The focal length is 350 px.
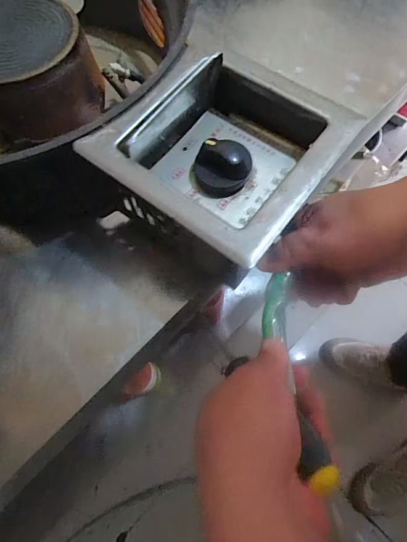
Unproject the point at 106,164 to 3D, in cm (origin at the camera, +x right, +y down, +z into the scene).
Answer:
(-6.3, -7.0, 22.6)

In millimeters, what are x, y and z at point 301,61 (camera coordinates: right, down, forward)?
(115, -246, 404)

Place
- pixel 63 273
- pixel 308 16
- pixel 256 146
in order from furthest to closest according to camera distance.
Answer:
1. pixel 308 16
2. pixel 63 273
3. pixel 256 146

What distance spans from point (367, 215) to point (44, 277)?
28.0 cm

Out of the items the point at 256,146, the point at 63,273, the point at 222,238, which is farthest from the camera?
the point at 63,273

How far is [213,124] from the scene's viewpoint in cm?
27.9

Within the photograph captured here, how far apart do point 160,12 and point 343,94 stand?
0.708ft

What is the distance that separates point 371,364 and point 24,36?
99.3 cm

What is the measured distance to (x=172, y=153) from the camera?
0.272 metres

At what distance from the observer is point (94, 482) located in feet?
2.815

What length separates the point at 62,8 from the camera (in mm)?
329

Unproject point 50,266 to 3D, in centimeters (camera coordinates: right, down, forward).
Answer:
(-14.5, -0.4, 32.7)

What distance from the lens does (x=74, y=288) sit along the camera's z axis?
12.66 inches

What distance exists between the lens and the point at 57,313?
0.314 meters

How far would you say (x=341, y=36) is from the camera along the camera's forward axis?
413 mm

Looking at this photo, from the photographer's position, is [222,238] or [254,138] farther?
[254,138]

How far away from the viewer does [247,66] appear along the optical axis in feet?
0.810

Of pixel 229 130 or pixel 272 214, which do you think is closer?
pixel 272 214

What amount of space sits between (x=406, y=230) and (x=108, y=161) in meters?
0.204

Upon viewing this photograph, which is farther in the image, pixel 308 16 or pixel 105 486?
pixel 105 486

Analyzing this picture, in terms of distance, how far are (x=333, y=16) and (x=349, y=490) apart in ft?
3.241

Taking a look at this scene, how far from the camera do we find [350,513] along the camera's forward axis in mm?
868

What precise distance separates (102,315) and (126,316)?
0.023 m
